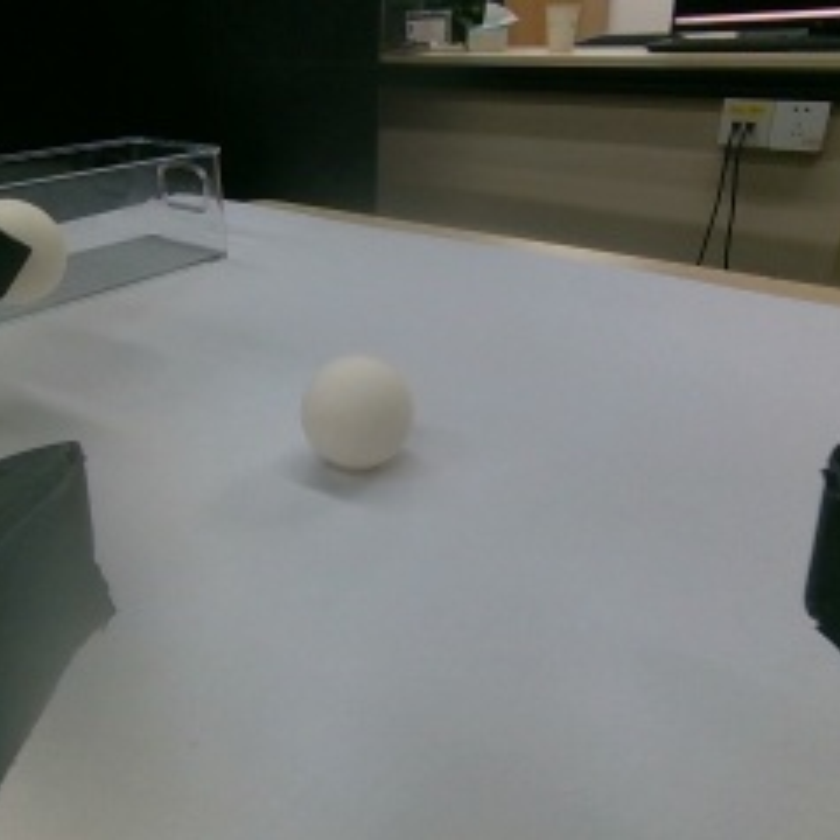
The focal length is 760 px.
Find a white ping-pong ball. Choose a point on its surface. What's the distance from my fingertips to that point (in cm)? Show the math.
Where the fingertips would meet: pixel (440, 463), depth: about 11.2 cm
White ping-pong ball: pixel (358, 397), depth: about 25.2 cm
Ahead = object depth - fingertip depth = 25.2 - 11.2 = 14.0 cm
Right of the fingertips: about -1.6 cm
Down from the fingertips: about -1.4 cm
Distance = sqrt(ahead^2 + right^2 + down^2) = sqrt(14.0^2 + (-1.6)^2 + (-1.4)^2) = 14.2 cm
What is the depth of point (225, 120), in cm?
112.0
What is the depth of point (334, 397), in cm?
25.4
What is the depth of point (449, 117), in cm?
174.9
